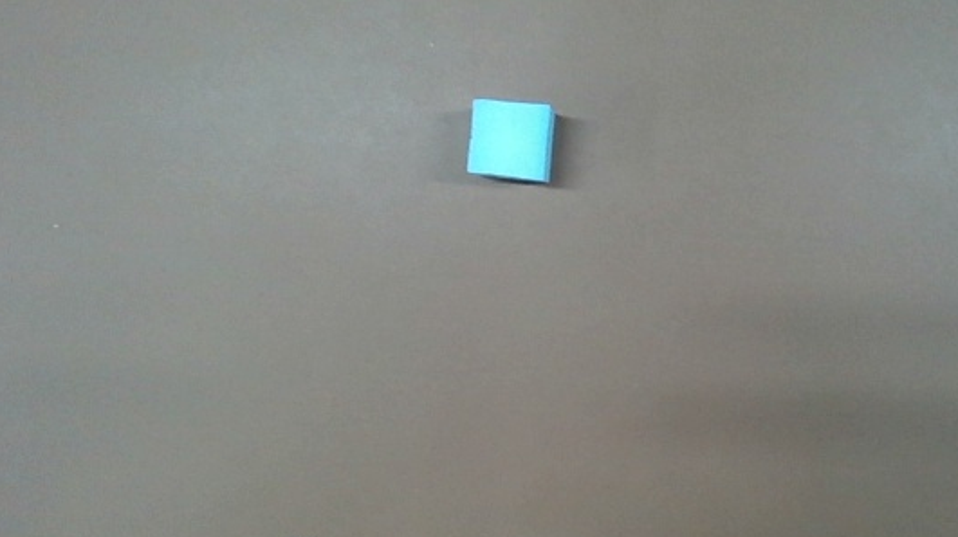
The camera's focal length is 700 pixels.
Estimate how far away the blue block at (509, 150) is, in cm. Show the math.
Actual span ≈ 6.1 cm
Opposite edges: (507, 179), (514, 100)
Span in pixels = √((514 - 507)² + (179 - 100)²) = 79 px
Depth = focal length × actual span / span in pixels = 700 × 6.1 / 79 = 54.1 cm
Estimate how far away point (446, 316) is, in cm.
63.6
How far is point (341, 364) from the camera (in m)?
0.65
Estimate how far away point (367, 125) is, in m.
0.61
